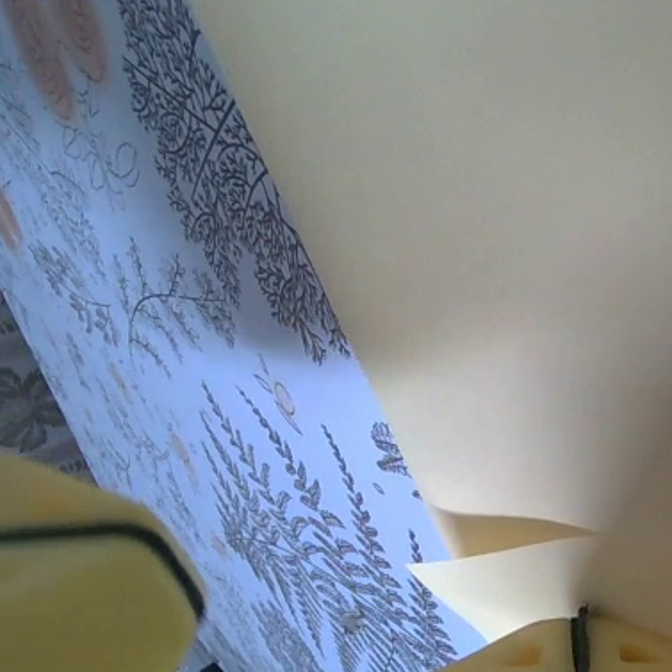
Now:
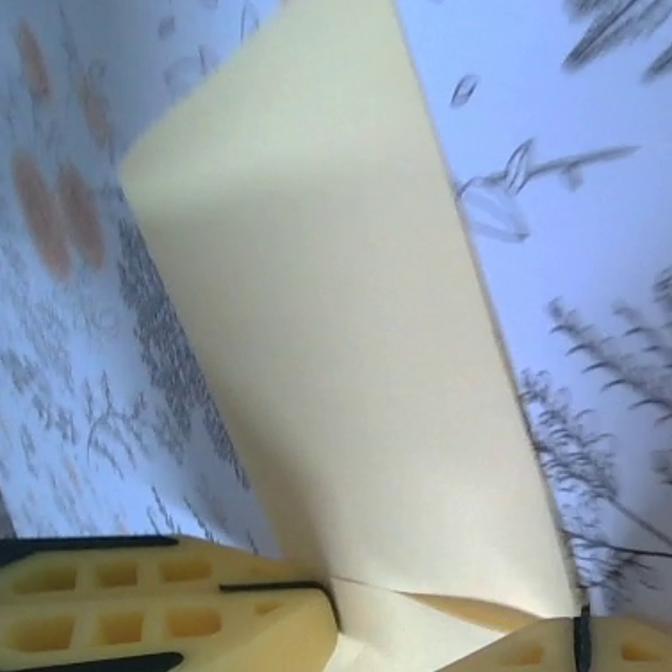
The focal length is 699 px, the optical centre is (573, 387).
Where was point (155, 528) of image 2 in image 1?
[211, 434]
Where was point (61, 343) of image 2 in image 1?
[83, 214]
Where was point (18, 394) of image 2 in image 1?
[57, 297]
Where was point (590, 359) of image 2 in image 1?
moved
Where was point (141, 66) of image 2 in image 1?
out of view
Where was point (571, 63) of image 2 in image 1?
out of view
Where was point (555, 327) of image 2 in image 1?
moved
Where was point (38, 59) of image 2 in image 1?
out of view
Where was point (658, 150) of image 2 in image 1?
out of view
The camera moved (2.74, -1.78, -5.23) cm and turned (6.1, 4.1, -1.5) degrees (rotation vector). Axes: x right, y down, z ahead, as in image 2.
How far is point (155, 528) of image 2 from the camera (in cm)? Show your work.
Same point in image 1: (211, 434)
Lens distortion: small
With the camera's turn undone = (211, 434) rotated by (-6.1, -4.1, 1.5) degrees = (138, 502)
Disparity in y = 502 - 528 = -26 px
Pixels from centre = 502 - 387 = 115 px
Depth = (focal length · move down - pixels from centre · move ahead) / disparity = (699 · (-1.78) - 115 · (-5.23)) / (-26) = (-1244.22 - (-601.45)) / (-26) = -642.77 / (-26) = 24.7 cm
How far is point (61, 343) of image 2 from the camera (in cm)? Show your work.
Same point in image 1: (83, 214)
Lens distortion: too large to triangulate
Depth ≈ 25.2 cm
